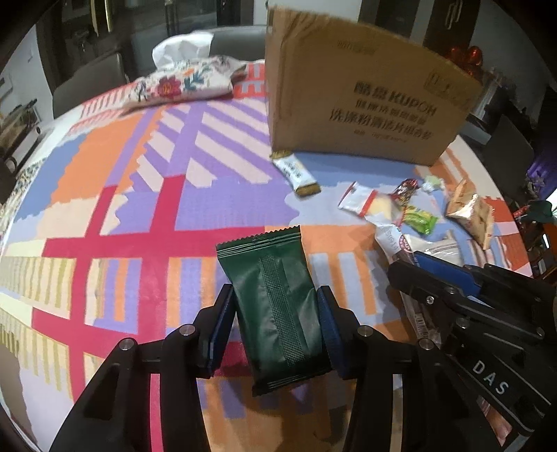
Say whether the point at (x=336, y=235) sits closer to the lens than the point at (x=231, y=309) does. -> Nope
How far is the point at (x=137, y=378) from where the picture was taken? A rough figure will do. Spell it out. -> Five centimetres
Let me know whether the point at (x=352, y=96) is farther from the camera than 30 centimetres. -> Nope
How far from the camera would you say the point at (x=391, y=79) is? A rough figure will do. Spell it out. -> Thirteen centimetres
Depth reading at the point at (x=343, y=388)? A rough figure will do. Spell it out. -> Eleven centimetres
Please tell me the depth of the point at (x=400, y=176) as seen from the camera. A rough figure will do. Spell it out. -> Twenty-two centimetres
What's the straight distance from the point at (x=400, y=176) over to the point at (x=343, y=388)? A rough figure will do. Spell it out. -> Twenty-three centimetres
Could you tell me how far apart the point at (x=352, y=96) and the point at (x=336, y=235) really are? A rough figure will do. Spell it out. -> Thirteen centimetres
